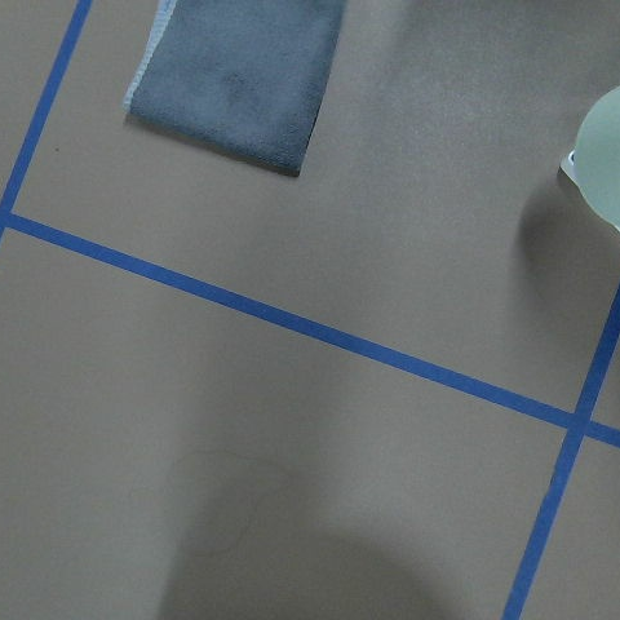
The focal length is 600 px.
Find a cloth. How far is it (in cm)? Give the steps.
Position in the image: (231, 79)
Edge pixels: (150, 34), (324, 90)
Size in pixels = √((324 - 150)² + (90 - 34)²) = 183 px
Actual size ≈ 12.3 cm
Depth = focal length × actual size / size in pixels = 600 × 12.3 / 183 = 40.3 cm
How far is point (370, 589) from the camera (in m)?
0.37
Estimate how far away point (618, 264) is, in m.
0.36
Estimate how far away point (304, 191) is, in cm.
38.9
